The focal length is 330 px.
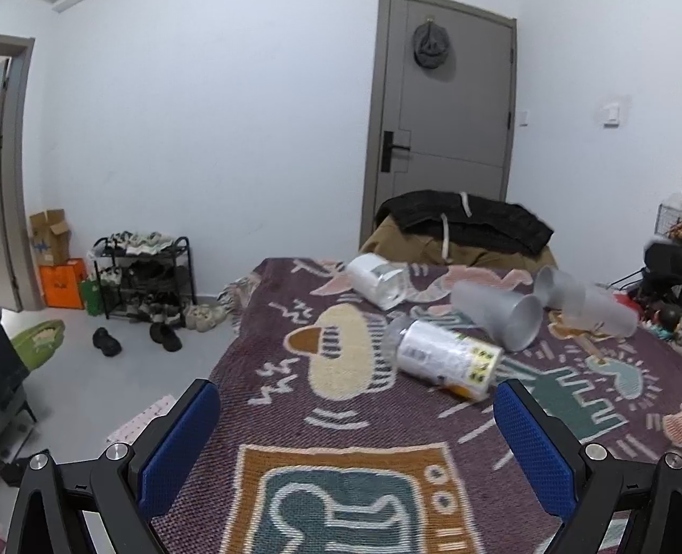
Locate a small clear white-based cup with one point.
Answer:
[379, 276]

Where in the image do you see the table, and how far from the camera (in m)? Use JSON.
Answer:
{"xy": [352, 474], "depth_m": 0.229}

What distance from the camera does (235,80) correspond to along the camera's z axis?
1.498 meters

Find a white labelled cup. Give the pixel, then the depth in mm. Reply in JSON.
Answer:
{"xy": [445, 357], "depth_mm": 315}

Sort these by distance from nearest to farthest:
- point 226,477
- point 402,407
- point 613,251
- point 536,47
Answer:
1. point 226,477
2. point 402,407
3. point 613,251
4. point 536,47

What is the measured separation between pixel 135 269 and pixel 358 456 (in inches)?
74.21

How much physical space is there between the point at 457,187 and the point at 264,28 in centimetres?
145.2

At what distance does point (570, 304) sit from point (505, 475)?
39.4 centimetres

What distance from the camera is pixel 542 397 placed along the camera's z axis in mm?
315

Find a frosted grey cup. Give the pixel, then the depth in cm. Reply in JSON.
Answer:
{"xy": [504, 312], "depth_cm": 39.7}

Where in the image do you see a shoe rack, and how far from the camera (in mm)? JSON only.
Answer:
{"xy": [144, 276], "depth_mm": 1663}

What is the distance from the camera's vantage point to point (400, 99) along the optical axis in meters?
1.588

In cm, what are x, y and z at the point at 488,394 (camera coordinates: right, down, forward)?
(16.6, 13.3, 32.8)

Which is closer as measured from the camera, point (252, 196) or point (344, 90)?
point (344, 90)

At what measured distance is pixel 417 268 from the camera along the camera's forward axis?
0.615 meters

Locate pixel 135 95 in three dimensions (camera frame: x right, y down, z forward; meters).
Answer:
(-1.240, -1.089, 1.452)

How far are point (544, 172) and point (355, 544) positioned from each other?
5.750 feet

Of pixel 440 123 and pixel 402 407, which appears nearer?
pixel 402 407

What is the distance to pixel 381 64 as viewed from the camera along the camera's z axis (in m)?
1.508

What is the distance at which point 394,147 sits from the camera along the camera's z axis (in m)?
1.686

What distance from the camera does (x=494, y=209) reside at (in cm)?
82.5

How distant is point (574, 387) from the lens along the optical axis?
12.85 inches
